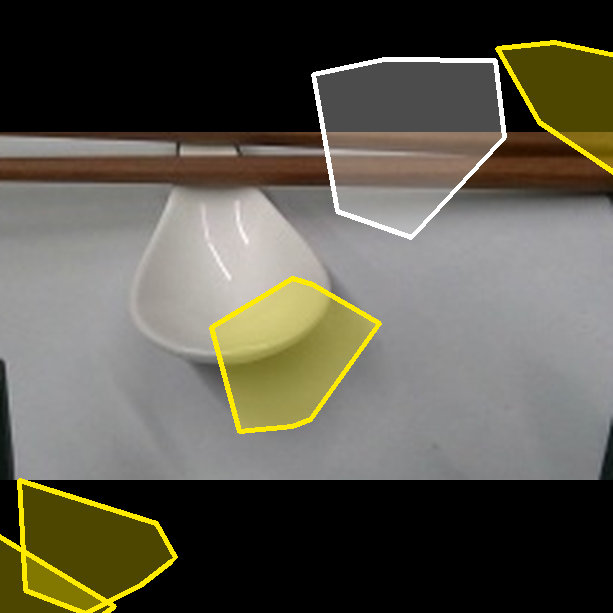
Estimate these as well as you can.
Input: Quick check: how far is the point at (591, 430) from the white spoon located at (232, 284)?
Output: About 7.9 centimetres.
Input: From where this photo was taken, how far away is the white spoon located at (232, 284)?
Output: About 13.8 centimetres.
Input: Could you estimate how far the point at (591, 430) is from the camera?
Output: About 12.7 centimetres.
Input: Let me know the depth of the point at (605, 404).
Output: About 13.0 centimetres.
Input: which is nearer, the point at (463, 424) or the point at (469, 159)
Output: The point at (463, 424).
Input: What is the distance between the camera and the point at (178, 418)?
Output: About 13.0 centimetres.
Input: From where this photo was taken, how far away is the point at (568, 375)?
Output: About 13.4 centimetres.
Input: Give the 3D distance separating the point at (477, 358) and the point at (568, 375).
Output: About 1.8 centimetres.
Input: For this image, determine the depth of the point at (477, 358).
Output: About 13.7 centimetres.
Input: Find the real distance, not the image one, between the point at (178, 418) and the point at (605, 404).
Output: About 8.8 centimetres.
